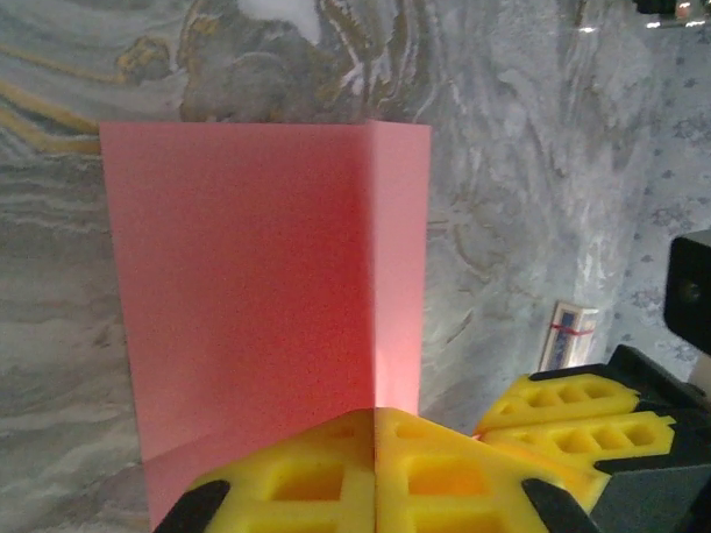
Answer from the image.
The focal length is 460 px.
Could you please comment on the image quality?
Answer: Slightly grainy and a little soft
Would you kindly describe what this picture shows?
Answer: A creased pink sheet lies on a grey marbled surface, with yellow and black gripper parts along the bottom and right and a small pale object with a red band nearby.
Based on this photo, what's the distance between the spot at pixel 133,411 and the spot at pixel 100,180? Give it in cm. Return JSON.
Answer: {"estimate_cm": 4.3}
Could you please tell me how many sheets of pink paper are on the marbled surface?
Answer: Just one
Guess how far the pink sheet at pixel 243,285 is from the lens. Give it in cm. Return JSON.
Answer: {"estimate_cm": 9.4}
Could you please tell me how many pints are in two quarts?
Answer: Four pints
